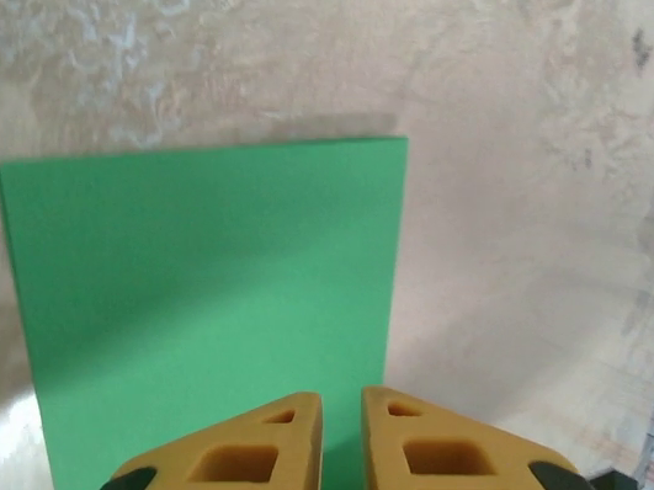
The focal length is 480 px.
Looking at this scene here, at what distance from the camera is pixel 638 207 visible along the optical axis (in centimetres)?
32.5

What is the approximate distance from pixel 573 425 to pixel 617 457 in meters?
0.210

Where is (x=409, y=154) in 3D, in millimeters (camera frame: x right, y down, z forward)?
(26, -28, 148)

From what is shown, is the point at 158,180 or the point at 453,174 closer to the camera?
the point at 158,180

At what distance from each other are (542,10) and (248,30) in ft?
0.436

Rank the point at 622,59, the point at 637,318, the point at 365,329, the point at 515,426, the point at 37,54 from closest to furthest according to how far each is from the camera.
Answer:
the point at 37,54
the point at 365,329
the point at 622,59
the point at 515,426
the point at 637,318

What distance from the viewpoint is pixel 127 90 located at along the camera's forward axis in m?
0.089

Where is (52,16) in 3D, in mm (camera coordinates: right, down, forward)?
(-45, -38, 78)

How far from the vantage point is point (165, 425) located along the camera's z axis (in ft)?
0.374

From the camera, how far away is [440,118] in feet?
0.505

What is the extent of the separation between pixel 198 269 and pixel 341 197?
0.147 ft

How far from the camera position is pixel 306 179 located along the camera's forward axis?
0.123 meters

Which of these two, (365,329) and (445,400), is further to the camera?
(445,400)

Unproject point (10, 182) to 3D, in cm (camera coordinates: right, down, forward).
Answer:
(-5.3, -1.0, 8.1)

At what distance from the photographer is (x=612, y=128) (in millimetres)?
257

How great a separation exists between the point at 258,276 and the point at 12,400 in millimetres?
56

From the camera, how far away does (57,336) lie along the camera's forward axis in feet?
0.303

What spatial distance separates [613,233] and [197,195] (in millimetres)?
291

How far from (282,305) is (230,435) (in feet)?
0.186

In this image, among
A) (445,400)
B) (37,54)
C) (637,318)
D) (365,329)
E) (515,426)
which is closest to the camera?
(37,54)

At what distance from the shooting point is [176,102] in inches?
3.77

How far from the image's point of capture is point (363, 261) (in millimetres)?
146
